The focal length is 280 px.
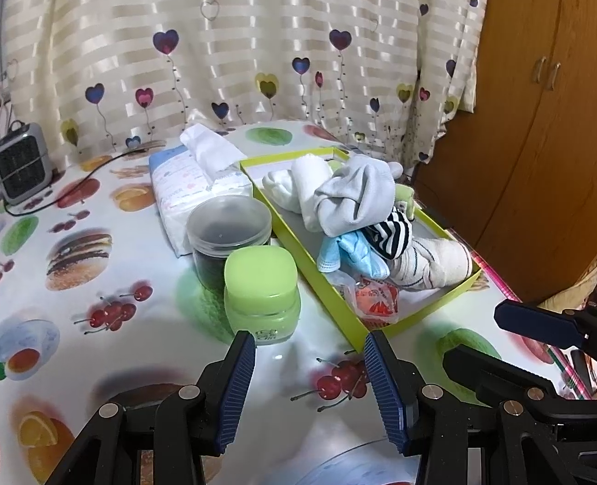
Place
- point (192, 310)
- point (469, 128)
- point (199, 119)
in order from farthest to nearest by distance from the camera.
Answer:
point (469, 128), point (199, 119), point (192, 310)

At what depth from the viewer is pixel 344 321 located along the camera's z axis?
0.205 meters

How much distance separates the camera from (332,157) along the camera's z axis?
0.421m

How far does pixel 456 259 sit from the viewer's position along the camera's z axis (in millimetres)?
227

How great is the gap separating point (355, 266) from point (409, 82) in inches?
34.64

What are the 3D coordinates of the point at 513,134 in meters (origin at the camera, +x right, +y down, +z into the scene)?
(0.683, -0.369, 0.673)

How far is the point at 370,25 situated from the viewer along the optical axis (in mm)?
620

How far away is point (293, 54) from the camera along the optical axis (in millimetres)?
590

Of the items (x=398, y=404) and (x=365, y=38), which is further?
(x=365, y=38)

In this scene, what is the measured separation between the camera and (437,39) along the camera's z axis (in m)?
0.651

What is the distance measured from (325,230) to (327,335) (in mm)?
84

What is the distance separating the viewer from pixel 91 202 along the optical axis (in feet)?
1.093

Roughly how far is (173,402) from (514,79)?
1057 millimetres

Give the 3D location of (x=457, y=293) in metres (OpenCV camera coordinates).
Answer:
(0.153, 0.047, 0.239)

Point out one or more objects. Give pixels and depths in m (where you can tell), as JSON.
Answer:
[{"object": "blue face mask", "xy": [355, 257], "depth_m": 0.208}, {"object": "green-lidded jar", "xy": [262, 294], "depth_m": 0.167}, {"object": "grey sock", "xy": [355, 195], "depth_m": 0.192}, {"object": "lime-green tray", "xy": [429, 311]}, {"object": "small heater", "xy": [22, 168]}, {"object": "clear tub", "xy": [229, 232]}]

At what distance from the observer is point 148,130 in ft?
1.844

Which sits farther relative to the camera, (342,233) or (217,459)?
(342,233)

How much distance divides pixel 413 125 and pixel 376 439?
1015 mm
